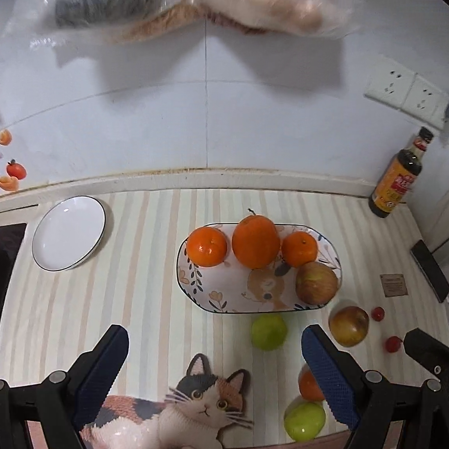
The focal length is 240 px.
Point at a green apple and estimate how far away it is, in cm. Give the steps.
Pixel: (268, 332)
Edges: (250, 332), (288, 332)
Size in pixels = 288 - 250 = 38 px
Real size: about 5.2 cm
Depth = focal length * real size / size in pixels = 240 * 5.2 / 38 = 32.8 cm
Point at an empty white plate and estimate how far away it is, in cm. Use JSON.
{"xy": [68, 239], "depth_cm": 41.9}
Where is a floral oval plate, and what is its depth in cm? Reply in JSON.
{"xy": [223, 299], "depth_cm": 36.6}
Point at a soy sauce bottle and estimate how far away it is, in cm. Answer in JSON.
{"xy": [395, 182], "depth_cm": 37.3}
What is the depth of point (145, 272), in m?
0.398
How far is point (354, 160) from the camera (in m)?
0.409
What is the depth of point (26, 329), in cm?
33.7
